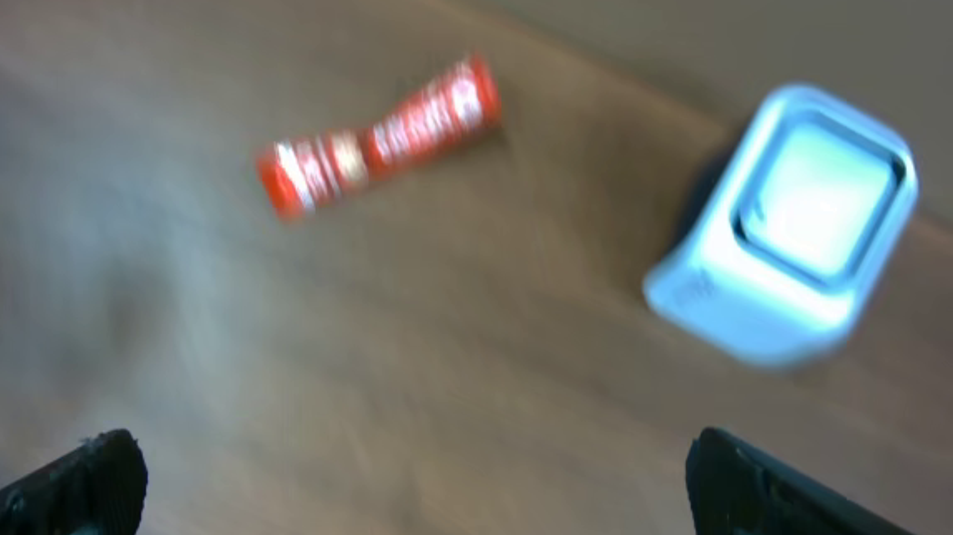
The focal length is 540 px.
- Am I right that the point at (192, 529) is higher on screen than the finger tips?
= no
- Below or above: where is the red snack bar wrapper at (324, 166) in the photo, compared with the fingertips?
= above
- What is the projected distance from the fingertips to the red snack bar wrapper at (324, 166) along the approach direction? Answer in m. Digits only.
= 0.251
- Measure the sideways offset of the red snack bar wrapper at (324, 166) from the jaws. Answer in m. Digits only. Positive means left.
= 0.059
